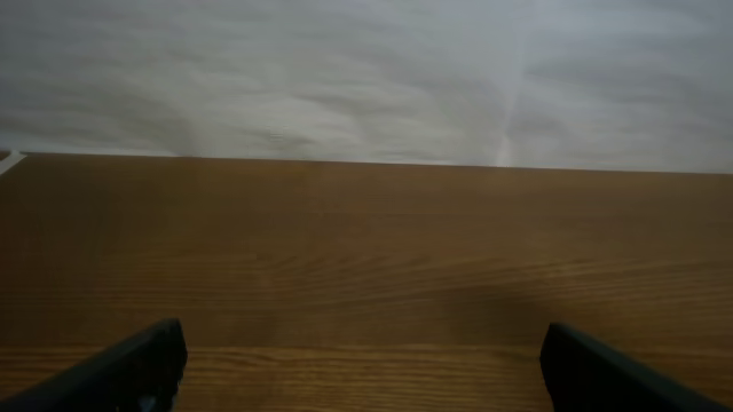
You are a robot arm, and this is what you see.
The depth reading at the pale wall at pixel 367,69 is 58.4 cm.
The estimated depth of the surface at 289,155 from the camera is 65.3 cm.
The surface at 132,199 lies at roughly 51.4 cm from the camera.
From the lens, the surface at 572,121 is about 62.7 cm away.
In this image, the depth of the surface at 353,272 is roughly 39.6 cm.
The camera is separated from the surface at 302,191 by 55.2 cm.
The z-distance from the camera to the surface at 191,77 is 58.7 cm.
